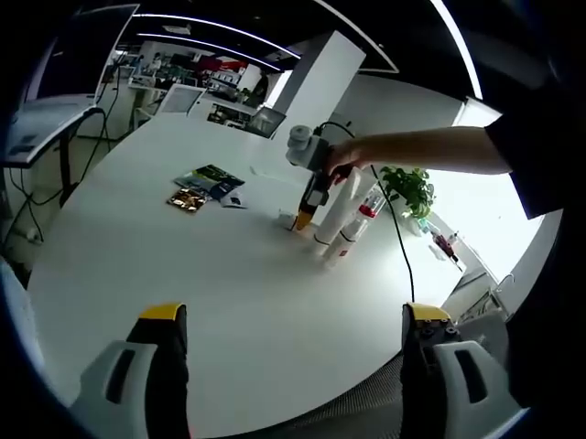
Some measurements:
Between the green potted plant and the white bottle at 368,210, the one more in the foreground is the white bottle.
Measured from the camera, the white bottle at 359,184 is 31.1 cm away.
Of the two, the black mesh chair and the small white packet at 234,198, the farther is the black mesh chair.
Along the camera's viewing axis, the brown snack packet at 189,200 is 32.8 cm out.
